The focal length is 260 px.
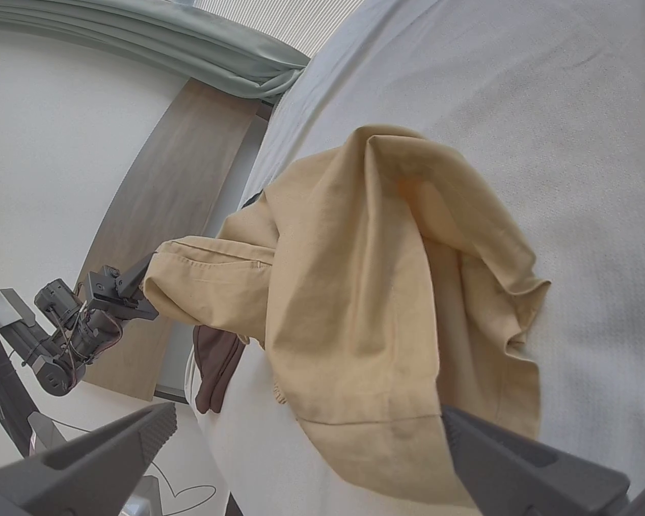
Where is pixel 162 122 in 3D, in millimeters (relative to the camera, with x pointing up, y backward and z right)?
(620, -984, -701)

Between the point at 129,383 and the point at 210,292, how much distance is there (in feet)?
2.708

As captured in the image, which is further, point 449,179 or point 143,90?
point 143,90

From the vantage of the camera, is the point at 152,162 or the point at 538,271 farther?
the point at 152,162

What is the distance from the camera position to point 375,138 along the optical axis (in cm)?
12.4

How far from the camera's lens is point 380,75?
0.368 m

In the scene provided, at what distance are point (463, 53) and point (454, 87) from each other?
2.07 inches

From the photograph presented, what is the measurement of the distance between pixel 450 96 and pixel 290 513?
1.434 ft

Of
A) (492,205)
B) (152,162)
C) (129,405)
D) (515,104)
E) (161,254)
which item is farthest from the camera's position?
(152,162)

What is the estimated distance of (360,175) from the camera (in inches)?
5.18

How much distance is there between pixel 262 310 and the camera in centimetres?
24.3

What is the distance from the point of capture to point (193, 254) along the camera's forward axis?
253 millimetres

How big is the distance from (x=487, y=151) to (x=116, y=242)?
1083mm

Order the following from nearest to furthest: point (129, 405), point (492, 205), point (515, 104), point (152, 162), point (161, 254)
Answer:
1. point (492, 205)
2. point (515, 104)
3. point (161, 254)
4. point (129, 405)
5. point (152, 162)

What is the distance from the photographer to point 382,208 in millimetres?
124

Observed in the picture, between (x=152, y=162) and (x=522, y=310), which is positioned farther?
(x=152, y=162)

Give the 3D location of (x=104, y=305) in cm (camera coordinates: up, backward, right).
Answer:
(-5.5, -25.4, -26.4)

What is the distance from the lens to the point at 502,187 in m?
0.157

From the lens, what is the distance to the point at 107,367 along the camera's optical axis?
0.685 metres

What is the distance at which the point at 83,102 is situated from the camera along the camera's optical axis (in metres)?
0.826

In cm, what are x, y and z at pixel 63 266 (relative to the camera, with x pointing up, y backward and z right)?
(-1.6, -69.9, -94.7)

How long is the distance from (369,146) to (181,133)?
121.3cm

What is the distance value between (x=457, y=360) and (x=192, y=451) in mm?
1081
